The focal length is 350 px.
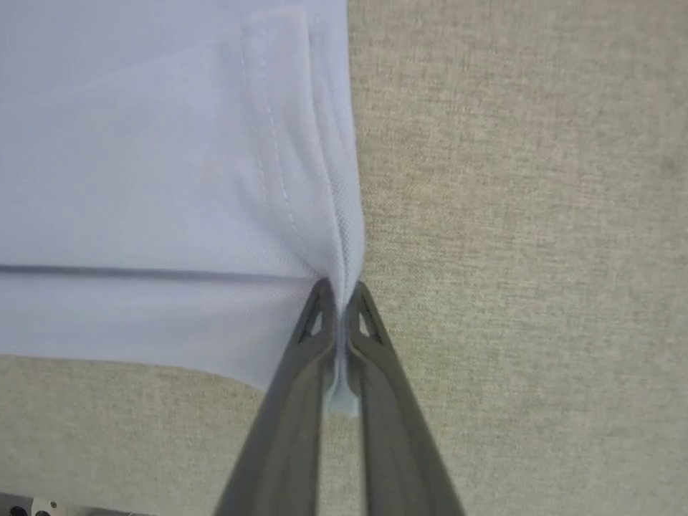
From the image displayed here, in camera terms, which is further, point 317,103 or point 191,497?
point 191,497

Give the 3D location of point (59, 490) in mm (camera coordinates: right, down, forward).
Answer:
(-121, 100, 139)

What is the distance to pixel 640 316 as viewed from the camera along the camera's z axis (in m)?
0.125

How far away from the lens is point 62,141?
0.106 m

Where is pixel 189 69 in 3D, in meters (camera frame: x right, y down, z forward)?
(-0.046, -0.057, 0.102)

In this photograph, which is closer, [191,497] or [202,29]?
[202,29]

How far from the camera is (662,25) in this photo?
113 millimetres

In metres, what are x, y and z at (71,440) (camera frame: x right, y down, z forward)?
(-0.111, 0.075, 0.135)

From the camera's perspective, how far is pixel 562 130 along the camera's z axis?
116 millimetres

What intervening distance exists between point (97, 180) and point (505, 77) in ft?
0.440

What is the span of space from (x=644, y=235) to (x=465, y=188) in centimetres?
6.4

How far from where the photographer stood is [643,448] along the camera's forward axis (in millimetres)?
135

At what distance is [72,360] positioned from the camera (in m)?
0.129

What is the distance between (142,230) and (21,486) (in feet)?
0.442

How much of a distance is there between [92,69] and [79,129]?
0.062 ft

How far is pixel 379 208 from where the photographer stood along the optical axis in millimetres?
116

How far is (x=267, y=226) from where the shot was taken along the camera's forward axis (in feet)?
0.351

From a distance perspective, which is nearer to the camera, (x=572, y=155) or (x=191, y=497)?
(x=572, y=155)

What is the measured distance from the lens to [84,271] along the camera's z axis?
11.4 cm

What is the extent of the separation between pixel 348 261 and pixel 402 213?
0.094ft
